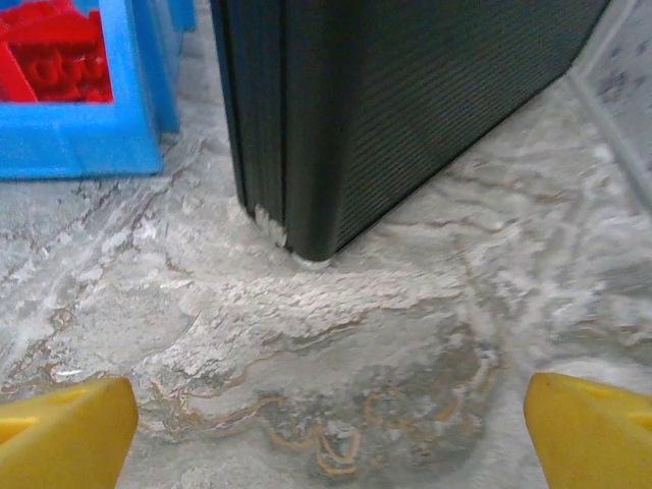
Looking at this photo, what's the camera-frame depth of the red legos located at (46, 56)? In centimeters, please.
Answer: Roughly 23.1 centimeters.
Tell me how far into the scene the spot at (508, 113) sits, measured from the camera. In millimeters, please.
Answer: Estimated at 265 millimeters.
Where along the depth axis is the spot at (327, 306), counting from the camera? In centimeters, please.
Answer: Maybe 20.0 centimeters.
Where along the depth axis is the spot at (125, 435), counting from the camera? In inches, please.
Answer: Estimated at 3.6 inches.
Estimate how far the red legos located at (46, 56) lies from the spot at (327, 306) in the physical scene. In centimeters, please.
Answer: It's about 22.0 centimeters.
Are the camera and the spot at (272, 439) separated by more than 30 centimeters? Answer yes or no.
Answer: No.
